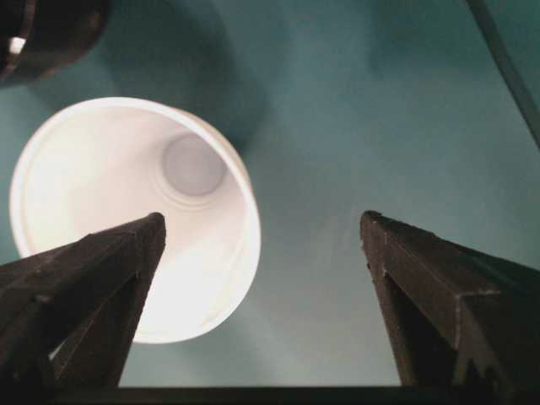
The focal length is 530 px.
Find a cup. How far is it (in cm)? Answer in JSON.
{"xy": [126, 210], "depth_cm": 21.8}
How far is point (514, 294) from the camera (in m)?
0.07
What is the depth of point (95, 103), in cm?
16.4
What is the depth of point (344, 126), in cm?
22.2
